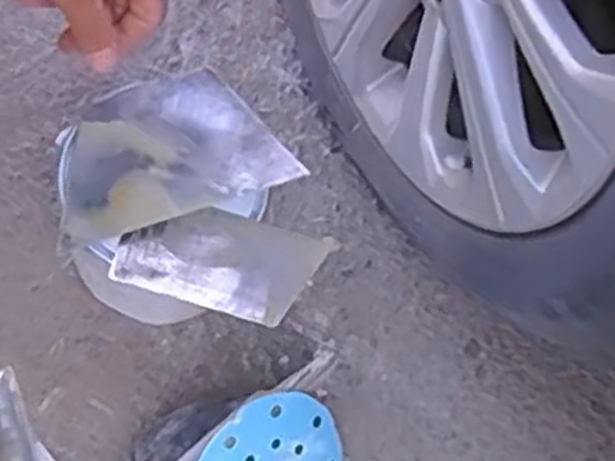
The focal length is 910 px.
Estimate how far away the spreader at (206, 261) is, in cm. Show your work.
Opposite edges: (127, 234), (306, 286)
Physical size: about 13.3 cm
Size in pixels = sqrt((306 - 127)^2 + (286 - 234)^2) = 186 px
Distance from the camera = focal length * physical size / size in pixels = 910 * 13.3 / 186 = 65.1 cm
